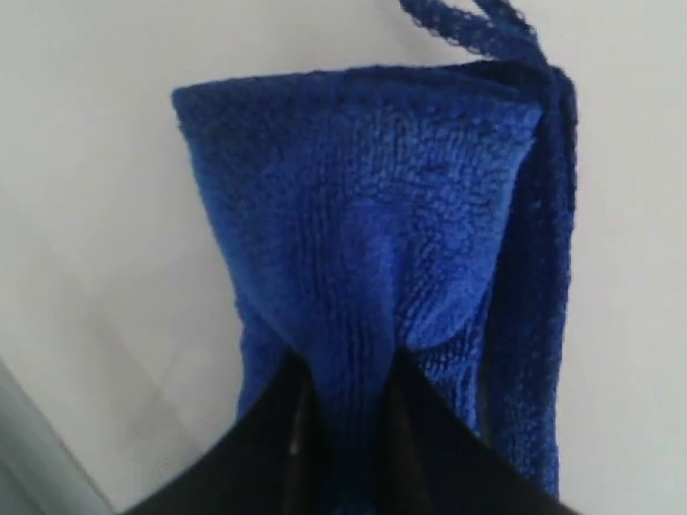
Estimate how far point 234,123 lies from point 426,357 in the physical scene. [cm] Roughly is fine.
=> About 6 cm.
Quick one: depth of point 352,281, in cm? Roughly is fine.
=> About 10 cm.
how far apart point 400,256 and point 352,281
[cm] Roughly is fine.
=> About 1 cm.
Compute the depth of point 399,443 in camera coordinates. [cm] Roughly is fine.
=> About 8 cm.
From this vantage point, how far off is point 426,357, in cm? Roughly is fine.
=> About 11 cm.
